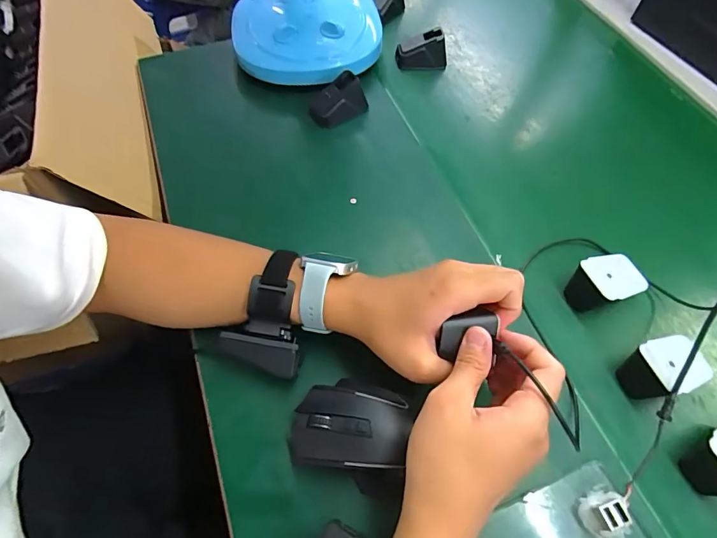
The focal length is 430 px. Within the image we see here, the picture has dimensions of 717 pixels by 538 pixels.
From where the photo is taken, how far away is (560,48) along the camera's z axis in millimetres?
726

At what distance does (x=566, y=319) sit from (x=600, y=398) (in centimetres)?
7.5

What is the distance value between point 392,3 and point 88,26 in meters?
0.43

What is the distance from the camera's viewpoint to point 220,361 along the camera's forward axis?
14.67 inches

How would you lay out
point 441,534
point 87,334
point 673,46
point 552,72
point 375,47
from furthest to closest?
point 552,72
point 673,46
point 375,47
point 87,334
point 441,534

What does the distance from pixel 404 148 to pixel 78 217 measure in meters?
0.35

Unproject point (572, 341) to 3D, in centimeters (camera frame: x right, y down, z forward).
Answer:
(20.2, 6.8, 40.1)

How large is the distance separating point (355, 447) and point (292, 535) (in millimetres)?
83

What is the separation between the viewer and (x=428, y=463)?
260mm

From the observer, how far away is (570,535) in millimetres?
308

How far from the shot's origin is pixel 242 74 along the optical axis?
1.847 ft

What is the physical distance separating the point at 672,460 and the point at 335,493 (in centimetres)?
27.8

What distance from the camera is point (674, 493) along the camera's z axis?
33.8cm

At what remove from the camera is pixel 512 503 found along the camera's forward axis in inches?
12.52

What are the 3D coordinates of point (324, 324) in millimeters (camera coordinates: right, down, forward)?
(-28, 46, 350)

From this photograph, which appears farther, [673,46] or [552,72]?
[552,72]

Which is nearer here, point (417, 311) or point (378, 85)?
point (417, 311)

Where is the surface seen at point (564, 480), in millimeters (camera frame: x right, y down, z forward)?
(157, 161, 324)

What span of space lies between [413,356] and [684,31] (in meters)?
0.64

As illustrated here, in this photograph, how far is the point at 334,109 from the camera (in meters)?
0.51

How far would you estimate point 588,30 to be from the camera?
68.7cm

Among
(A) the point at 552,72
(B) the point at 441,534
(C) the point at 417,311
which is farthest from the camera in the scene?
(A) the point at 552,72
